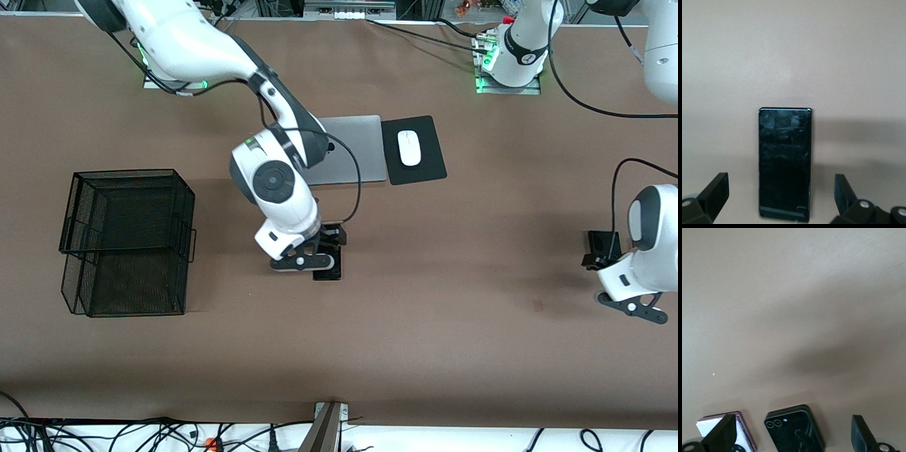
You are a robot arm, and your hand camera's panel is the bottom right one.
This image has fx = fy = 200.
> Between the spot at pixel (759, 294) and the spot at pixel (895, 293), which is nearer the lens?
The spot at pixel (895, 293)
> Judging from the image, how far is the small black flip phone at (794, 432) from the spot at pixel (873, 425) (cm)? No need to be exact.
12 centimetres
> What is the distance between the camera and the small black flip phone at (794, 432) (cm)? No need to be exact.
29 centimetres
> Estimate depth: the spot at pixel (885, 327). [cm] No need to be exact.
23 centimetres
